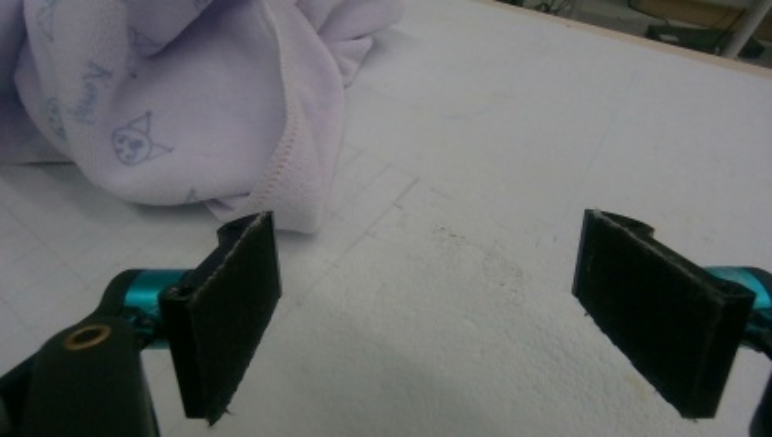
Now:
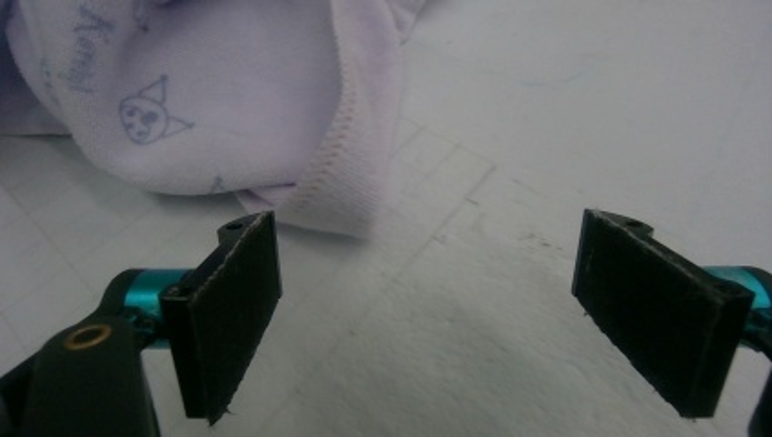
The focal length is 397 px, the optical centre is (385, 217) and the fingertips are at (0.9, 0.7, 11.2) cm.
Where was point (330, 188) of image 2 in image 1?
[279, 192]
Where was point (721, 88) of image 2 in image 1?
[596, 119]
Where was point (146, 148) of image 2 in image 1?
[133, 168]
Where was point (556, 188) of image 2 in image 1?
[464, 194]
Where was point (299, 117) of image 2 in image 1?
[258, 142]
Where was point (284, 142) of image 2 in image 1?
[246, 161]
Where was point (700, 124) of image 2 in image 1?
[578, 146]
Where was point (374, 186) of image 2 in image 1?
[313, 190]
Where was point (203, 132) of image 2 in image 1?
[180, 154]
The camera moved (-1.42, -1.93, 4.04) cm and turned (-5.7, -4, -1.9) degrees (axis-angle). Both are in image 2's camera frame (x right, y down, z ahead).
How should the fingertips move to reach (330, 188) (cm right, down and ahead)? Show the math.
Match in image 1: (279, 192)
Lens distortion: small
Corrected for the turn = (279, 192) rotated by (5.7, 4, 1.9) degrees = (309, 150)
Shift in y = 150 - 188 = -38 px
Pixels from centre = 150 - 217 = -67 px
Depth = (focal length × move down - pixels from centre × move ahead) / shift = (397 × (-1.93) - (-67) × 4.04) / (-38) = (-766.21 - (-270.68)) / (-38) = -495.53 / (-38) = 13.0 cm
Right of the camera = (x - centre x) × depth / focal length = (330 - 385) × 13.0 / 397 = -1.8 cm
Down from the camera = (y - centre y) × depth / focal length = (188 - 217) × 13.0 / 397 = -0.9 cm
From the fingertips = (right, down, depth) - fingertips = (-1.8, -0.9, 13.0) - (0.9, 0.7, 11.2) = (-2.7, -1.6, 1.8) cm
Between the fingers? no
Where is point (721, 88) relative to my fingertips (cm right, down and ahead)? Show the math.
Match in image 1: (596, 119)
Lens distortion: small
Corrected for the turn = (596, 119) rotated by (5.7, 4, 1.9) degrees = (644, 79)
Shift in x = 644 - 721 = -77 px
Pixels from centre = 644 - 385 = 259 px
Depth = (focal length × move right - pixels from centre × move ahead) / shift = (397 × (-1.42) - 259 × 4.04) / (-77) = (-563.74 - 1046.36) / (-77) = -1610.1 / (-77) = 20.9 cm
Right of the camera ≈ 17.9 cm
Down from the camera ≈ -6.9 cm
From the fingertips = (right, down, depth) - fingertips = (17.9, -6.9, 20.9) - (0.9, 0.7, 11.2) = (17.0, -7.6, 9.7) cm
Between the fingers? no
